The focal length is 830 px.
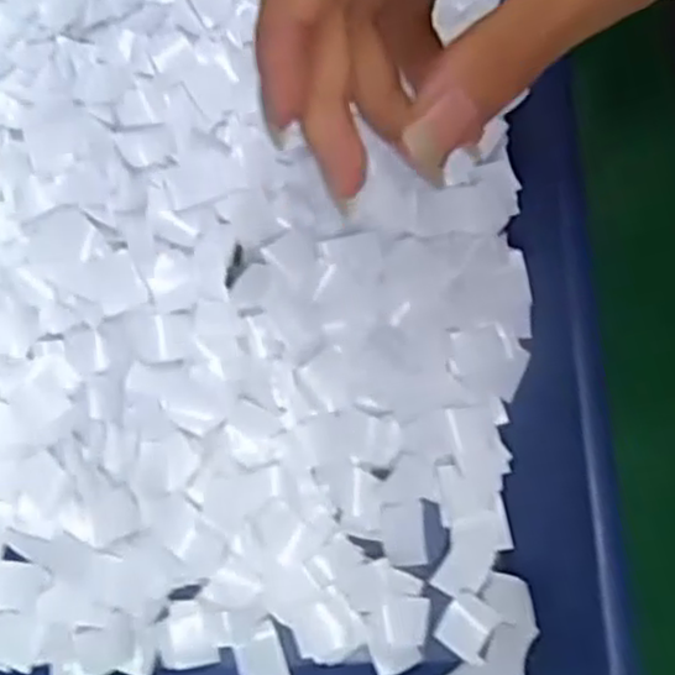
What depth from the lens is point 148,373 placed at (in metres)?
0.282

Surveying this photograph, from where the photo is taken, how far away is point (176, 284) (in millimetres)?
280

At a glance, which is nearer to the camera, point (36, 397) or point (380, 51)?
point (380, 51)

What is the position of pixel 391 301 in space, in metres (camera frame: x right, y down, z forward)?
(0.018, -0.014, 0.290)

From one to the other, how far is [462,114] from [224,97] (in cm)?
12.4

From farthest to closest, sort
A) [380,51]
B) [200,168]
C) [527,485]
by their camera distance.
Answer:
1. [527,485]
2. [200,168]
3. [380,51]

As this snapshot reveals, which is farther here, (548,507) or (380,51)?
(548,507)

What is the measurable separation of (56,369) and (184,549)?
75 millimetres

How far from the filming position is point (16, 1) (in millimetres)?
290

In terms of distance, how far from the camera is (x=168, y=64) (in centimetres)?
27.8

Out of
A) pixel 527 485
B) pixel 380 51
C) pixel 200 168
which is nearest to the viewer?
pixel 380 51

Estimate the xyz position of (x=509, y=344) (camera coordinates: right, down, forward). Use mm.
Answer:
(58, 0, 292)

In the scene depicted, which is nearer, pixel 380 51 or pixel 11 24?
pixel 380 51

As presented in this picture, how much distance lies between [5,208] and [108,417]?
0.265 ft

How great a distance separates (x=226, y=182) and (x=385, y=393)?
0.091m

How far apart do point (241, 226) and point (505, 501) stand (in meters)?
0.129

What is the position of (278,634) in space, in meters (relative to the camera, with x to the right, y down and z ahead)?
(-0.021, 0.097, 0.299)

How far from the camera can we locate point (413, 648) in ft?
0.979

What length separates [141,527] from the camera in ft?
0.958

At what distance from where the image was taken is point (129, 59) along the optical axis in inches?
10.92

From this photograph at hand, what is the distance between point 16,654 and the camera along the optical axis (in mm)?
290

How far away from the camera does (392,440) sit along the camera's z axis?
297 mm

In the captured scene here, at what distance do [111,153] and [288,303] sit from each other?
80 mm
